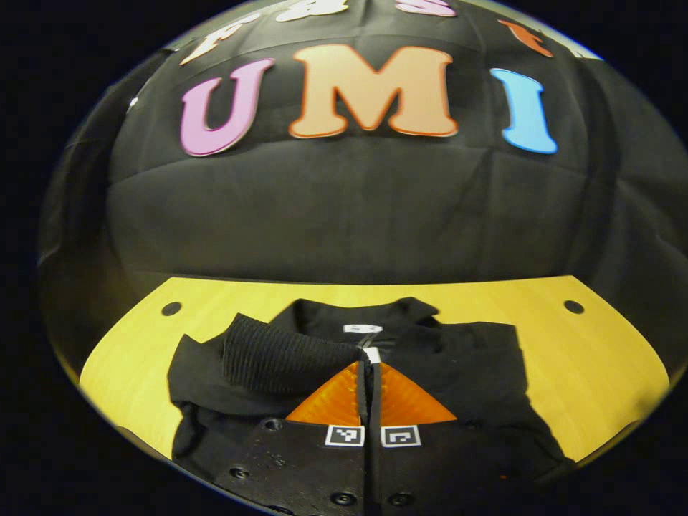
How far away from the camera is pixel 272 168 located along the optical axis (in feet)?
1.365

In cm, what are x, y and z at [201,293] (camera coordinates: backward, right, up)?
(-41.5, -31.1, -8.4)

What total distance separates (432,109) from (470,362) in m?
0.493

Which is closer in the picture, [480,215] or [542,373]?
[542,373]

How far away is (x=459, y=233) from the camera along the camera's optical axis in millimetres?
436

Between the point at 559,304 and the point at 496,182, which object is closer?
the point at 559,304

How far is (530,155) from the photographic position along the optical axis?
33.4cm

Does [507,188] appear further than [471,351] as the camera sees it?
Yes

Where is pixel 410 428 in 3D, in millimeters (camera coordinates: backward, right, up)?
(-57, 21, -71)

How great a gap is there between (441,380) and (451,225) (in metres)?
0.359

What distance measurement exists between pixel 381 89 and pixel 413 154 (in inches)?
6.88

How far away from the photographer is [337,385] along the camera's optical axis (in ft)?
0.330

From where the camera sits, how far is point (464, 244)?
443 millimetres

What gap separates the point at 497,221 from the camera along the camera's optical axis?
411mm

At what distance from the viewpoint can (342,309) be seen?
333 mm

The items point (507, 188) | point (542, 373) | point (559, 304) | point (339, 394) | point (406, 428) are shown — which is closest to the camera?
point (406, 428)

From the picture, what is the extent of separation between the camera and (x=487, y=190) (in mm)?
390

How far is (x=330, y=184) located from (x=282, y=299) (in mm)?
263

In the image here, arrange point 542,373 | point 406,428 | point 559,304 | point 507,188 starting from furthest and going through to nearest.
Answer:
point 507,188
point 559,304
point 542,373
point 406,428

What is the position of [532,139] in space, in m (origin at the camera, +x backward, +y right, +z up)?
(-0.314, 0.420, 0.320)

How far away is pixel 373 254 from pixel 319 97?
1.299 feet

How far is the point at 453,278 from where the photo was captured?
482mm

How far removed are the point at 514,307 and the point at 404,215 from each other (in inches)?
11.62
